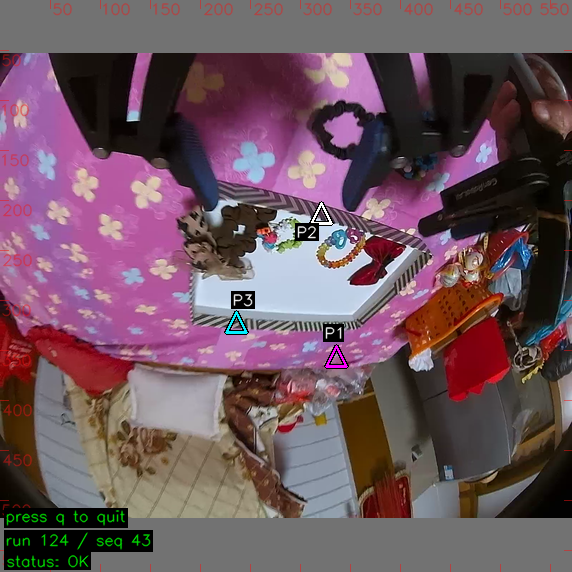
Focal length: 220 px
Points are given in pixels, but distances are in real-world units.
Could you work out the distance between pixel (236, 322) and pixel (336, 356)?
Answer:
502 millimetres
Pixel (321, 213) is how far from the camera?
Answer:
216 millimetres
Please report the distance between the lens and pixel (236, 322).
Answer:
348 millimetres
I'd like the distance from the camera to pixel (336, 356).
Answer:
709 millimetres
